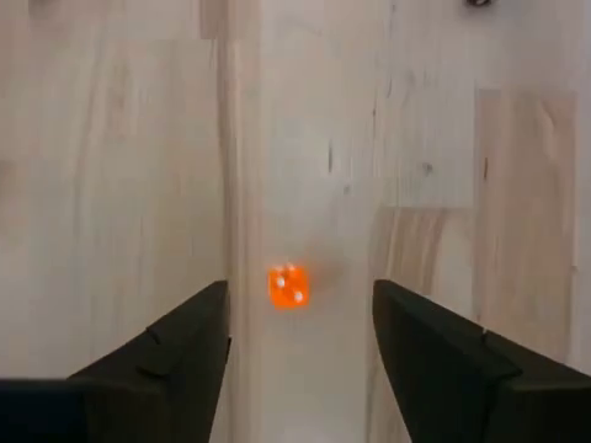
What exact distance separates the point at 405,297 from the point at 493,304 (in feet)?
0.302

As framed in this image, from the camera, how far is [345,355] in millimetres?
160

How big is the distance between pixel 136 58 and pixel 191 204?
0.196 feet

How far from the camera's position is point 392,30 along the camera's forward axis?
0.160 meters

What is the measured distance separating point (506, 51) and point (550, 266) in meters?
0.090

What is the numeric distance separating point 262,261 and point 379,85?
0.083 meters

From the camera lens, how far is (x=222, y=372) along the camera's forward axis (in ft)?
0.306

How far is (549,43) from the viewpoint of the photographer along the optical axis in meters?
0.168

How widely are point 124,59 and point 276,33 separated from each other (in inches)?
2.32

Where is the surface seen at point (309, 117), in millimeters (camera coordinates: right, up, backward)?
(5, 41, -157)

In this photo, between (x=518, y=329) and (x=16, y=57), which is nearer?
(x=16, y=57)

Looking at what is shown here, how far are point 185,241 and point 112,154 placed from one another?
43 millimetres

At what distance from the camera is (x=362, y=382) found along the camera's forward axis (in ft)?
0.530

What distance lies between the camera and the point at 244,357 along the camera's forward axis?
155mm

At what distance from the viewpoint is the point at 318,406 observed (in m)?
0.159

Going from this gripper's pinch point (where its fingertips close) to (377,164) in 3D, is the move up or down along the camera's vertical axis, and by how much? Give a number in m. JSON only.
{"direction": "up", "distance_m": 0.043}

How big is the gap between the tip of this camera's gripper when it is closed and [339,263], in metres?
0.052

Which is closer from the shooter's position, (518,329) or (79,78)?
(79,78)

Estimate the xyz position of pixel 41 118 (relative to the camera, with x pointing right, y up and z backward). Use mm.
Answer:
(-96, 39, -144)

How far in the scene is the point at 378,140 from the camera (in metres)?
0.160

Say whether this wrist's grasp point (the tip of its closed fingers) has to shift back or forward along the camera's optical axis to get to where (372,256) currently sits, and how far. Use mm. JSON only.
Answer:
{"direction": "forward", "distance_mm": 51}

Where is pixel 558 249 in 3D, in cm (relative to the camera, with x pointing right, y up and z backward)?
(10.8, -1.1, -17.0)

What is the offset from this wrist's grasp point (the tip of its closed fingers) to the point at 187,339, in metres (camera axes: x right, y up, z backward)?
(-0.022, -0.001, 0.041)

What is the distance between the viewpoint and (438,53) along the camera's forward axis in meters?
0.162
